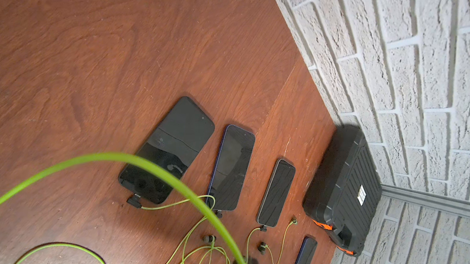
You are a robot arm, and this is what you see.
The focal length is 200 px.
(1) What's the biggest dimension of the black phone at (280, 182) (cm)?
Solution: around 15.3 cm
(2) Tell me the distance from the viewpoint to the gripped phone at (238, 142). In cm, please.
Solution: around 37.3 cm
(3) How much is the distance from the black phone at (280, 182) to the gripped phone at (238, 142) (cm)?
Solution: around 16.4 cm
